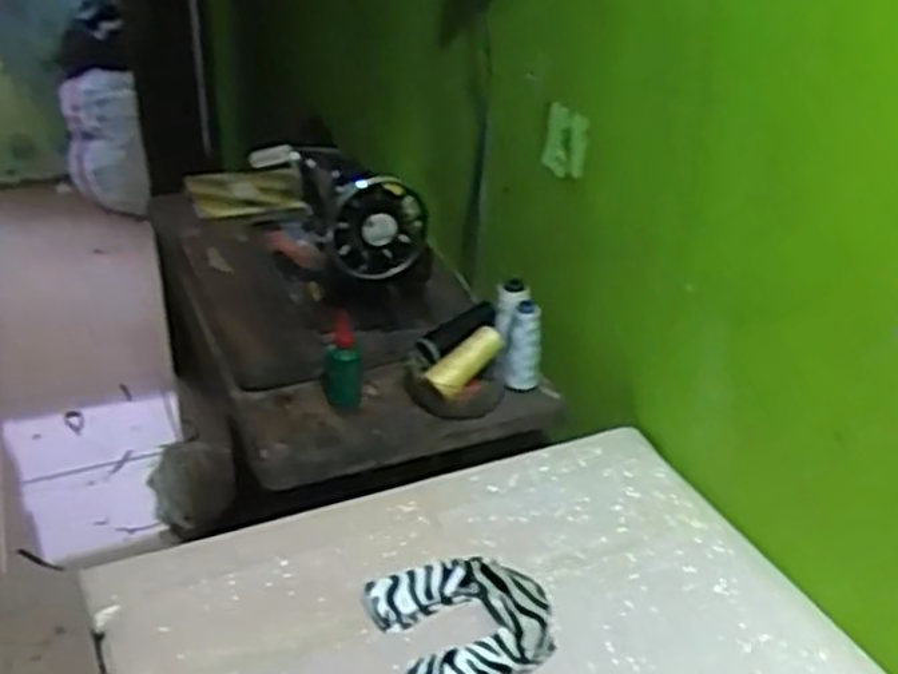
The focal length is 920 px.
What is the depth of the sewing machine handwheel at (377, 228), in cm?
118.7
